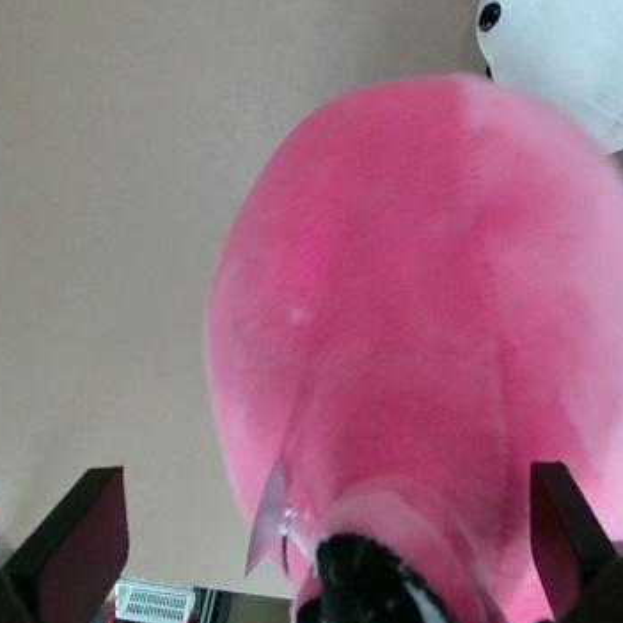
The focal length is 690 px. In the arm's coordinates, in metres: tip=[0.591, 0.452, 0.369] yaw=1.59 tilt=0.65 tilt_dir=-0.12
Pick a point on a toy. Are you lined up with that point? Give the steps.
Toy: at (593, 29)
Going straight down, the gripper lands at: (330, 476)
Offset right in the picture ≈ 0.092 m
Offset up in the picture ≈ 0.004 m
Picture right, in the arm's axes = (cos(yaw), sin(yaw)) = (cos(1.59), sin(1.59)) = (-0.019, 1.000)
Picture up, in the arm's axes = (-sin(yaw), cos(yaw)) = (-1.000, -0.019)
Move = offset right · picture right + offset up · picture up = 0.092 · (-0.019, 1.000) + 0.004 · (-1.000, -0.019) = (-0.006, 0.092) m
Target = tip + move = (0.591, 0.452) + (-0.006, 0.092) = (0.585, 0.544) m
Distance to move = √((-0.006)² + 0.092²) = 0.092 m
Lined up (within 0.02 m)? 0.092 ≥ 0.02, so no
